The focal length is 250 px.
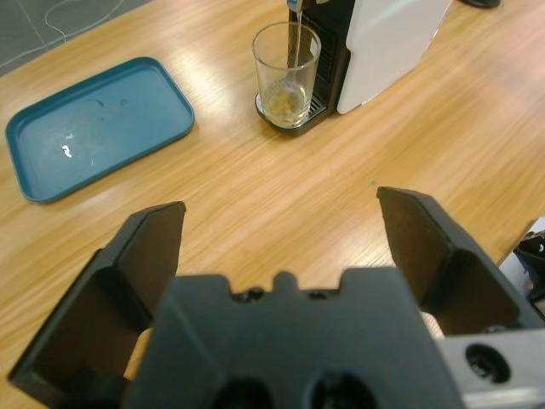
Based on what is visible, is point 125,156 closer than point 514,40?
Yes

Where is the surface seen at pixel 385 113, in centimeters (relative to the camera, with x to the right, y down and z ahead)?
(15.8, -15.8, 37.3)

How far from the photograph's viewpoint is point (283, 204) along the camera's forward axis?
0.320 metres

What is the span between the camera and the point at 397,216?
0.337 feet

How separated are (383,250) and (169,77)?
0.389 m

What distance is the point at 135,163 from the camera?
0.338 meters

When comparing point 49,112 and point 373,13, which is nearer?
point 373,13

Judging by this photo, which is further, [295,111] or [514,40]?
[514,40]

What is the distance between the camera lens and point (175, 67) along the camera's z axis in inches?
15.66

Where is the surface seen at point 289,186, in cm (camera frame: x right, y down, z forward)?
(1.4, -4.5, 32.9)

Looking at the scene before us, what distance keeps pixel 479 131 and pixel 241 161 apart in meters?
0.346

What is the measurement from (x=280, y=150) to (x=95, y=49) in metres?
0.361

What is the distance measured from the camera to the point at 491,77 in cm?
40.3

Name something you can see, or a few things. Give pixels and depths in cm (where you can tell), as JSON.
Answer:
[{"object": "teal tray", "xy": [98, 128], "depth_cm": 35.3}, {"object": "clear glass", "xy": [287, 74]}, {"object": "white coffee machine", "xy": [388, 43], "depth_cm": 29.6}]

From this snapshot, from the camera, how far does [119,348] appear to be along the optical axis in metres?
0.077

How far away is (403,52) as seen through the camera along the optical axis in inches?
13.29

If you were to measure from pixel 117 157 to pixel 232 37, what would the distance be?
277mm

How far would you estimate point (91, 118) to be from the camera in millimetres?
359
